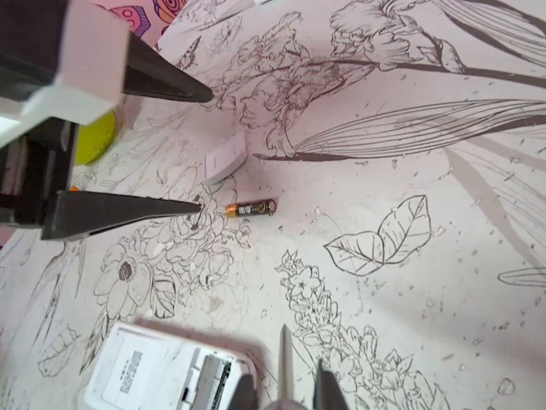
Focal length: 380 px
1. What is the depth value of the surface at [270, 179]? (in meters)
0.300 m
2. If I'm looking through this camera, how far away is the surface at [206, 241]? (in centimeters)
31.3 cm
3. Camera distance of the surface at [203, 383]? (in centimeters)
23.2 cm
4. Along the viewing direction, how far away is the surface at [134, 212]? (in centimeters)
20.1 cm
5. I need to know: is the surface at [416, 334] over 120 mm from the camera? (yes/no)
Yes
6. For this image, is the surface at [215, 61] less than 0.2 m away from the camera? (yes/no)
No
